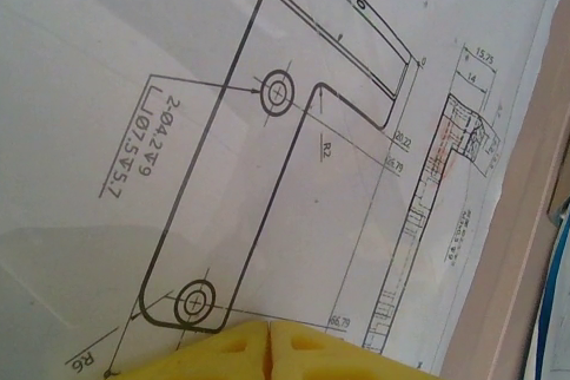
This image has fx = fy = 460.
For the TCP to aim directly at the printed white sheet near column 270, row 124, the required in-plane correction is 1 mm right and 42 mm up.
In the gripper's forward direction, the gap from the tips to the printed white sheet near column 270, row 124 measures 12 mm.
